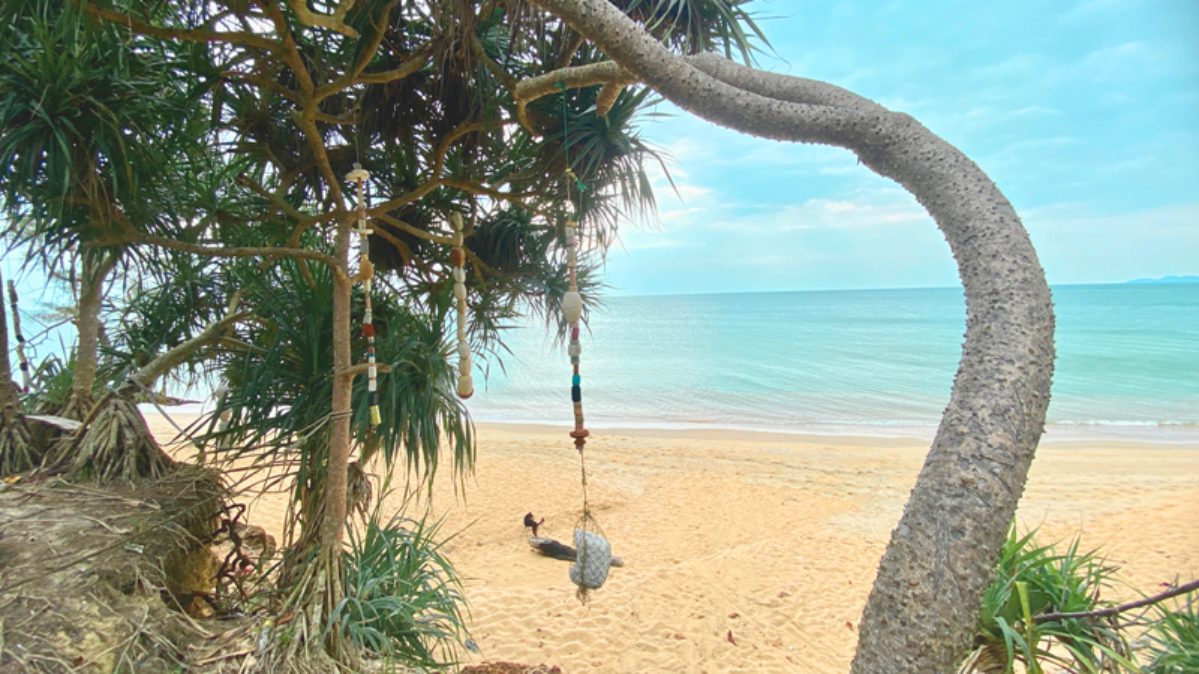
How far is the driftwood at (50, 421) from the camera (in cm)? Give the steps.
Opposite edges: (25, 415), (79, 428)
Real span ≈ 23.4 cm
Span in the image = √((79 - 25)² + (428 - 415)²) = 56 px
Focal length ≈ 580 px
Distance = focal length × real span / span in the image = 580 × 23.4 / 56 = 242.4 cm
